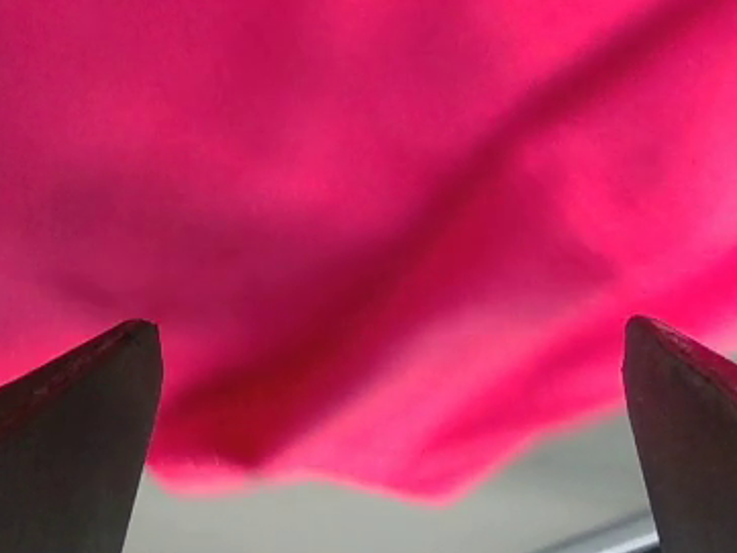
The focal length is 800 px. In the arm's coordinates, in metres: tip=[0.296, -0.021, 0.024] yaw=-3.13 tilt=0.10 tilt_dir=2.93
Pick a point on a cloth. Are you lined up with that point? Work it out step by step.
Cloth: at (388, 68)
Spot straight below the gripper: (387, 324)
Gap right in the picture: about 0.002 m
Gap up in the picture: about 0.056 m
Picture right, in the arm's axes = (cos(yaw), sin(yaw)) = (cos(-3.13), sin(-3.13)) = (-1.000, -0.012)
Picture up, in the arm's axes = (-sin(yaw), cos(yaw)) = (0.012, -1.000)
Move = gap right * picture right + gap up * picture up = 0.002 * (-1.000, -0.012) + 0.056 * (0.012, -1.000) = (-0.001, -0.056) m
New position = tip + move = (0.296, -0.021) + (-0.001, -0.056) = (0.295, -0.077) m
Length of the move = sqrt((-0.001)^2 + (-0.056)^2) = 0.056 m
Lined up (within 0.02 m)? 0.056 >= 0.02, so no
